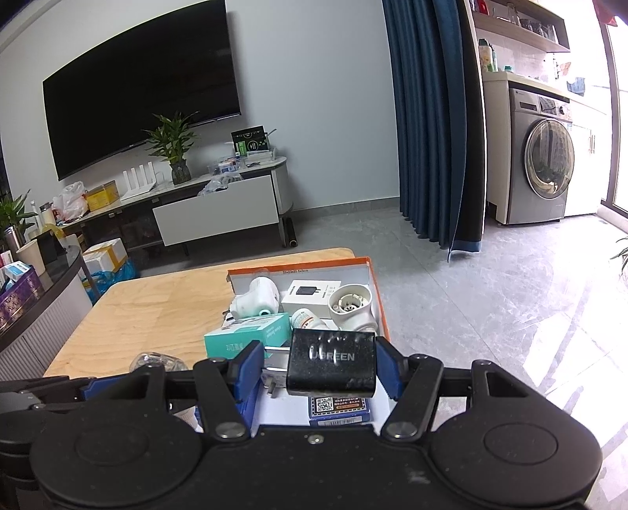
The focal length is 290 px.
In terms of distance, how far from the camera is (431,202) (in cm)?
128.8

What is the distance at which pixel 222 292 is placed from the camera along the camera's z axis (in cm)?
50.2

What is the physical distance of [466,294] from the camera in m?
1.001

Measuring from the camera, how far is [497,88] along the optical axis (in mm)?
1106

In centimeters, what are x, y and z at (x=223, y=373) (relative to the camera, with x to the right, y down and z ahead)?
(-3.3, 3.5, 9.6)

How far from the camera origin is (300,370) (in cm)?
12.1

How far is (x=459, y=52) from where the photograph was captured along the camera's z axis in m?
0.738

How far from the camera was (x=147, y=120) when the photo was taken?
1.326m

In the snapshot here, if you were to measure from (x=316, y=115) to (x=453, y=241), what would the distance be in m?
1.036

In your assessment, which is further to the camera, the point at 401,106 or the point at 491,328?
the point at 401,106

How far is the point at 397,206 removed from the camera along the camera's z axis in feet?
6.111

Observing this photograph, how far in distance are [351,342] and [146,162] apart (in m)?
1.866

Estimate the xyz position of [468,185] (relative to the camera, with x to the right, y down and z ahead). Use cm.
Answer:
(61.0, -35.9, 102.4)

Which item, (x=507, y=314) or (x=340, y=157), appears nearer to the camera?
(x=507, y=314)

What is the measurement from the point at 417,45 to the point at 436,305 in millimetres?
1134

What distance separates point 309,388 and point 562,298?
4.119ft

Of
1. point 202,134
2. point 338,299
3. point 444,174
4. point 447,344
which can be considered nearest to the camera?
point 338,299

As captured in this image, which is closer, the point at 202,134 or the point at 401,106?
the point at 401,106

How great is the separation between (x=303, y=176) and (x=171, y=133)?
32.66 inches

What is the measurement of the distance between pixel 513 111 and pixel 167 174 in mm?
2003

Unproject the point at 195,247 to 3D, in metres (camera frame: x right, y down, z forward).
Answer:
(-0.753, -0.173, 1.709)

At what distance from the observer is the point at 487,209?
1.587 metres

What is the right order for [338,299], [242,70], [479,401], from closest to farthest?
[479,401] < [338,299] < [242,70]
